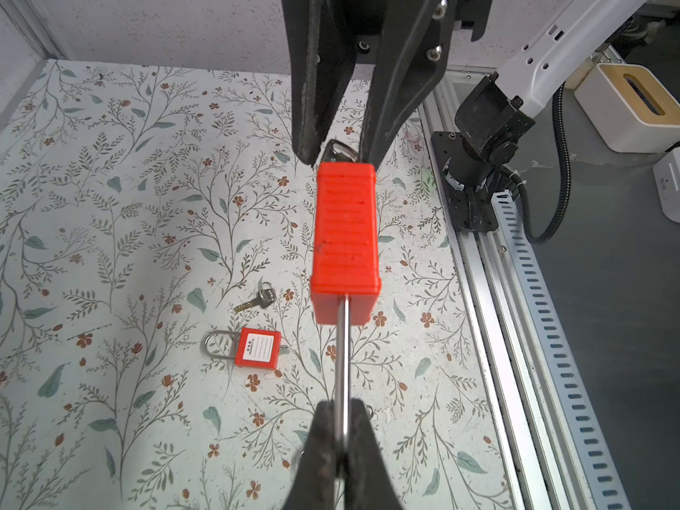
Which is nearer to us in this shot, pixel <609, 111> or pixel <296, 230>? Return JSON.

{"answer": "pixel <296, 230>"}

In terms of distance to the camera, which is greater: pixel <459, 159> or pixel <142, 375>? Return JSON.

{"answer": "pixel <459, 159>"}

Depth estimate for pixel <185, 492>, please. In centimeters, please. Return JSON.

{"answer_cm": 28.1}

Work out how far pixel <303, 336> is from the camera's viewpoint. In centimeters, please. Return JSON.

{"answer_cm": 35.5}

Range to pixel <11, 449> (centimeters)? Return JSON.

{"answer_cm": 28.2}

